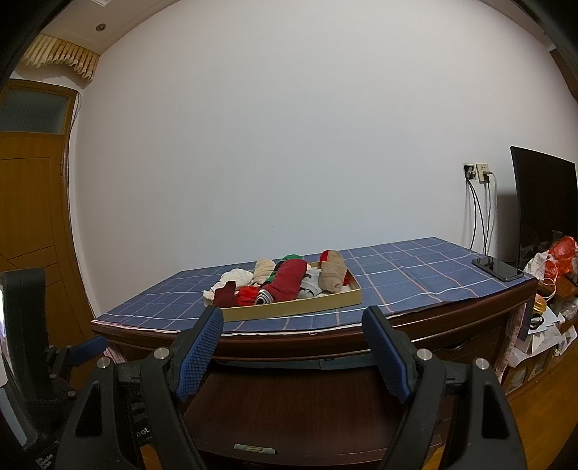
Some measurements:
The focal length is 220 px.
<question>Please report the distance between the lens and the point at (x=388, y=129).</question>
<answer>Approx. 733 millimeters.</answer>
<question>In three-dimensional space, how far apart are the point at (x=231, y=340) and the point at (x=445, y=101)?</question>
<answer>Approx. 1136 millimeters.</answer>
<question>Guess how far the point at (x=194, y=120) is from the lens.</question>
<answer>Approx. 811 millimeters.</answer>
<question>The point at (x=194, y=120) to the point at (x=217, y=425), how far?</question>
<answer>Approx. 1056 millimeters.</answer>
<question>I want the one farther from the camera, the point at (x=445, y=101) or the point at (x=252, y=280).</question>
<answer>The point at (x=445, y=101).</answer>
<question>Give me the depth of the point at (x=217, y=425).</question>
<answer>Approx. 291 millimeters.</answer>
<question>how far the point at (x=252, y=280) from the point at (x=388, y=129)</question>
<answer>Approx. 738 millimeters.</answer>
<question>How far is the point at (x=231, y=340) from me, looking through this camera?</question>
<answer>Approx. 350 millimeters.</answer>
